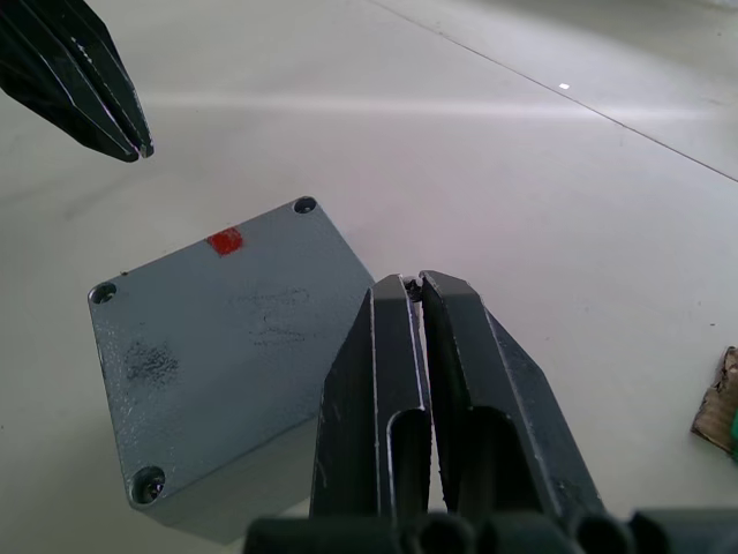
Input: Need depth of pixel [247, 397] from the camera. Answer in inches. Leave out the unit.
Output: 4
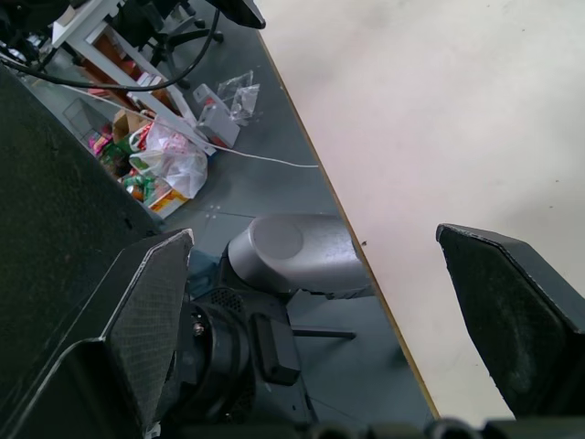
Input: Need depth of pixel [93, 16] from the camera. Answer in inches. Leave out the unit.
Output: 50
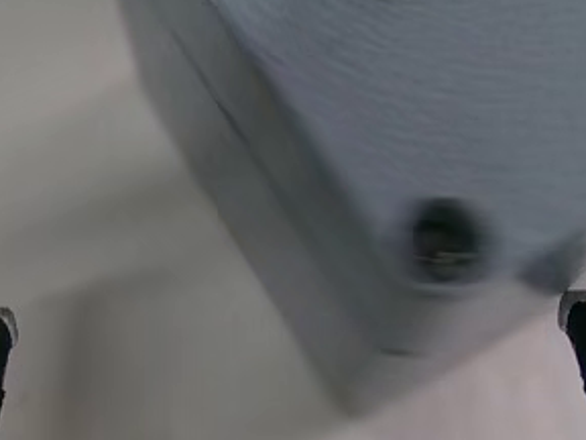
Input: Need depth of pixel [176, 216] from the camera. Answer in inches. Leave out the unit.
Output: 5
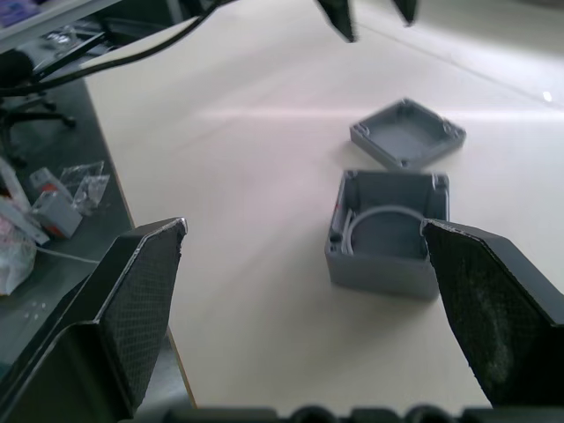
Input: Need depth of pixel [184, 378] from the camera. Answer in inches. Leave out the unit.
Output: 9
